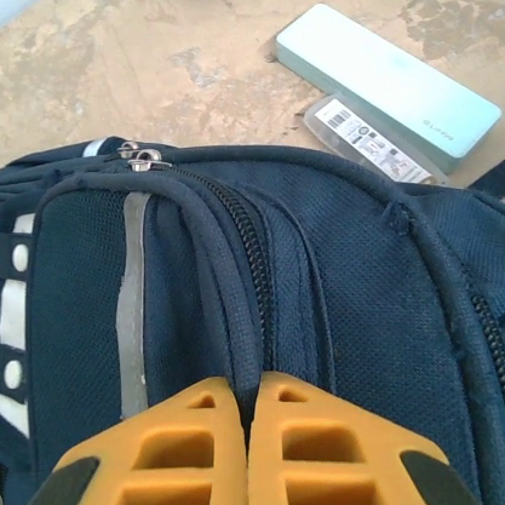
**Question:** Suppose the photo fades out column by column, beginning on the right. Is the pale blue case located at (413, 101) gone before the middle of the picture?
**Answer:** yes

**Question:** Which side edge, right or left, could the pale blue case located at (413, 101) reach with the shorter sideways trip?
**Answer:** right

